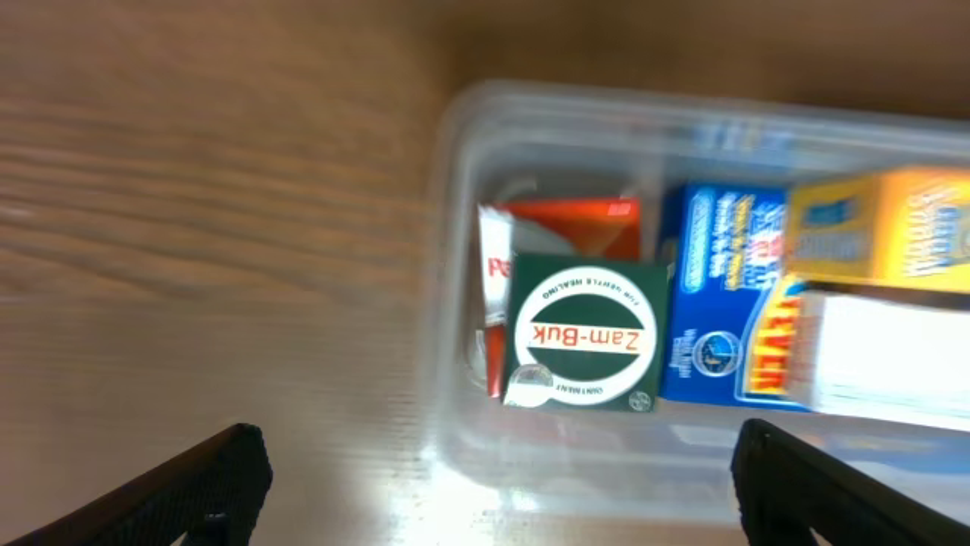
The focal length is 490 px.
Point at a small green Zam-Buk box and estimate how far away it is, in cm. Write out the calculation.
Location: (587, 304)
Opposite edges: (509, 329), (663, 338)
Span in the image = sqrt((663 - 509)**2 + (338 - 329)**2) = 154 px
Physical span ~ 6.5 cm
Distance = focal length * physical span / span in the image = 490 * 6.5 / 154 = 20.7 cm
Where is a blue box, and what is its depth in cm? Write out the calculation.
Location: (735, 302)
Opposite edges: (730, 187), (730, 404)
Span in the image = 404 - 187 = 217 px
Physical span ~ 10.5 cm
Distance = focal length * physical span / span in the image = 490 * 10.5 / 217 = 23.7 cm
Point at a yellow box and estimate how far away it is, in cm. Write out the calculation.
Location: (876, 234)
Opposite edges: (877, 173), (877, 284)
Span in the image = 284 - 173 = 111 px
Physical span ~ 4.2 cm
Distance = focal length * physical span / span in the image = 490 * 4.2 / 111 = 18.5 cm
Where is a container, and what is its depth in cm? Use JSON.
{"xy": [540, 141], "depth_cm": 25.7}
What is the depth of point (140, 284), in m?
0.255
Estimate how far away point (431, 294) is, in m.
0.260
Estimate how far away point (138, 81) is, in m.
0.248
